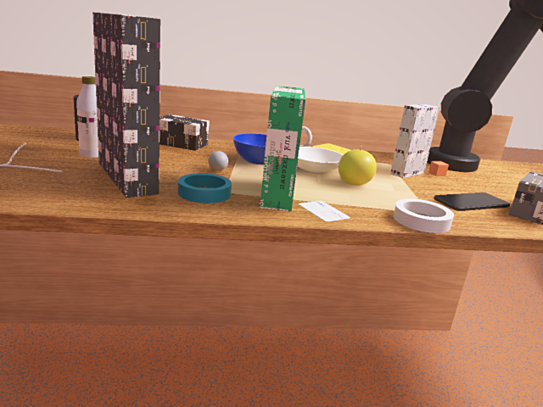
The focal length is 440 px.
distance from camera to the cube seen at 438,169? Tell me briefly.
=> 43.1 inches or so.
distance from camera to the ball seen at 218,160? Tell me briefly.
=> 36.9 inches or so.
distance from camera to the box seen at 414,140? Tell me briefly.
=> 40.5 inches or so.
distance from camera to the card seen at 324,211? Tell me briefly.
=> 31.4 inches or so.
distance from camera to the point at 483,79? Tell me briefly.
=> 43.5 inches or so.
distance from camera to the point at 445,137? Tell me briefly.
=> 46.7 inches or so.
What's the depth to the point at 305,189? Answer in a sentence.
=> The camera is 35.6 inches from the point at 305,189.
